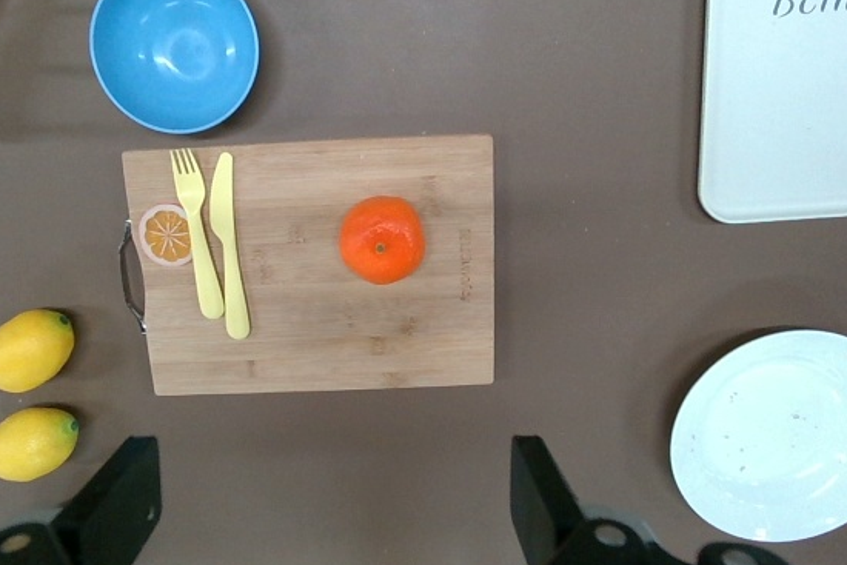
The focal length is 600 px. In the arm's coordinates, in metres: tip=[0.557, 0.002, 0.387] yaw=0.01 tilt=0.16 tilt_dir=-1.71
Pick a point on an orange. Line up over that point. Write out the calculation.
Orange: at (381, 239)
Going straight down, the gripper lands at: (372, 190)
Gap right in the image ~ 0.008 m
Gap up in the image ~ -0.029 m
Image right, in the arm's axes = (cos(yaw), sin(yaw)) = (cos(0.01), sin(0.01)) = (1.000, 0.010)
Image up, in the arm's axes = (-sin(yaw), cos(yaw)) = (-0.010, 1.000)
Move = gap right * image right + gap up * image up = 0.008 * (1.000, 0.010) + (-0.029) * (-0.010, 1.000) = (0.008, -0.029) m
Goal = tip + move = (0.557, 0.002) + (0.008, -0.029) = (0.565, -0.027) m
Distance to move = sqrt(0.008**2 + (-0.029)**2) = 0.030 m
Already lined up (within 0.02 m)? 0.030 >= 0.02, so no
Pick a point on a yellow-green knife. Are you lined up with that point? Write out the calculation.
Yellow-green knife: at (220, 194)
Going straight down, the gripper lands at: (372, 190)
Gap right in the image ~ -0.136 m
Gap up in the image ~ -0.001 m
Image right, in the arm's axes = (cos(yaw), sin(yaw)) = (cos(0.01), sin(0.01)) = (1.000, 0.010)
Image up, in the arm's axes = (-sin(yaw), cos(yaw)) = (-0.010, 1.000)
Move = gap right * image right + gap up * image up = -0.136 * (1.000, 0.010) + (-0.001) * (-0.010, 1.000) = (-0.136, -0.002) m
Goal = tip + move = (0.557, 0.002) + (-0.136, -0.002) = (0.421, 0.000) m
Distance to move = sqrt((-0.136)**2 + (-0.002)**2) = 0.136 m
Lined up (within 0.02 m)? 0.136 >= 0.02, so no
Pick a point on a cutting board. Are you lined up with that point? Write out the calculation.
Cutting board: at (330, 331)
Going straight down, the gripper lands at: (372, 190)
Gap right in the image ~ -0.042 m
Gap up in the image ~ -0.134 m
Image right, in the arm's axes = (cos(yaw), sin(yaw)) = (cos(0.01), sin(0.01)) = (1.000, 0.010)
Image up, in the arm's axes = (-sin(yaw), cos(yaw)) = (-0.010, 1.000)
Move = gap right * image right + gap up * image up = -0.042 * (1.000, 0.010) + (-0.134) * (-0.010, 1.000) = (-0.041, -0.134) m
Goal = tip + move = (0.557, 0.002) + (-0.041, -0.134) = (0.516, -0.132) m
Distance to move = sqrt((-0.041)**2 + (-0.134)**2) = 0.140 m
Lined up (within 0.02 m)? 0.140 >= 0.02, so no
